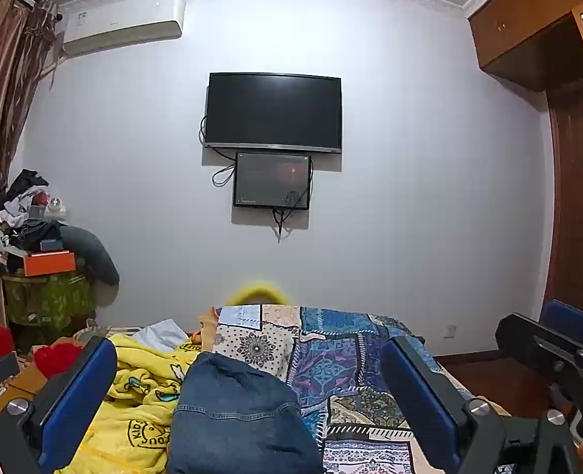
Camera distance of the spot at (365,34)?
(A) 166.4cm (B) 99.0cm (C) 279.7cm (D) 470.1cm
A
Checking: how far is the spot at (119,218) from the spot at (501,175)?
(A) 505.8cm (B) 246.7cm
B
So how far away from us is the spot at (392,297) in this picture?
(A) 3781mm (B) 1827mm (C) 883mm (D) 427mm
B
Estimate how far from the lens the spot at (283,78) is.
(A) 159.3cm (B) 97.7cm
A
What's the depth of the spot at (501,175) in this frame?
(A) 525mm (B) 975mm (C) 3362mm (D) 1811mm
D
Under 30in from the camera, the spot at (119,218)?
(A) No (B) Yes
A
